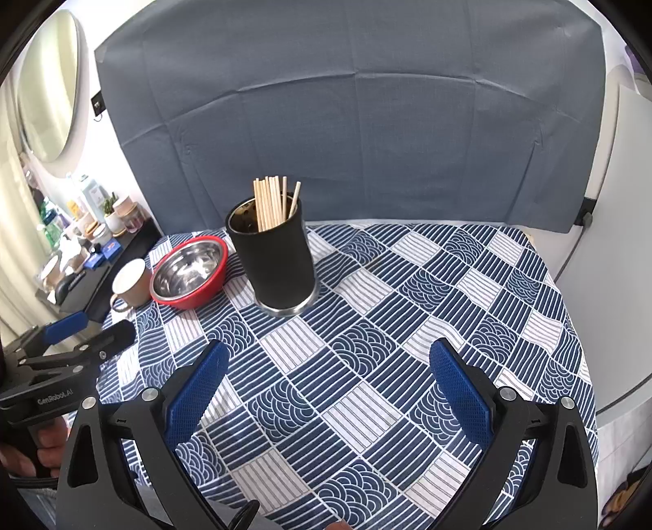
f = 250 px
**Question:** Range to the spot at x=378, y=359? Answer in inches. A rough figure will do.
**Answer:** ~13in

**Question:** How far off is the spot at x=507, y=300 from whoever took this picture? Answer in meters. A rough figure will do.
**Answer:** ~0.36m

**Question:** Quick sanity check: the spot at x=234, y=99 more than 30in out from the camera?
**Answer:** no

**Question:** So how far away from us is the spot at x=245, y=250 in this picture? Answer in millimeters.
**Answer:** ~316mm

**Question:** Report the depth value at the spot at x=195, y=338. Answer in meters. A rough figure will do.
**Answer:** ~0.38m

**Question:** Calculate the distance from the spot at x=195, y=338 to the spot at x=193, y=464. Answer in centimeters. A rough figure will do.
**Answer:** ~22cm

